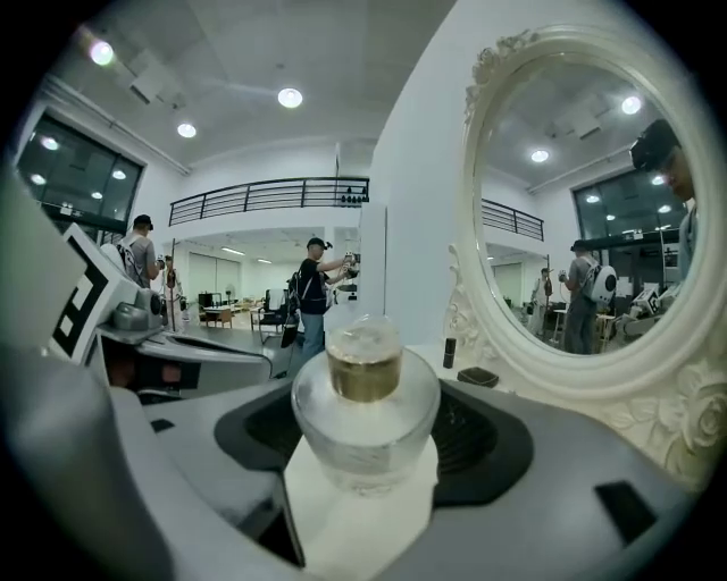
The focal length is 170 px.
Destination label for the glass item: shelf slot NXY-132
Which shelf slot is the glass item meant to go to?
The glass item should go to shelf slot NXY-132.
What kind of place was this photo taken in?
A large, bright indoor workspace
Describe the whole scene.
A fisheye view from a gripper shows a clear, rounded glass object with a gold-toned section held in front of the camera, next to an ornate white-framed mirror. Behind it, people wearing caps or headgear and backpacks stand in a large white room with ceiling lights, chairs and a railed balcony. The mirror reflects part of the room and a person in dark headgear.
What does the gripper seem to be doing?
Handling a clear glass object
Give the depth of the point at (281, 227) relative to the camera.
3.40 metres.
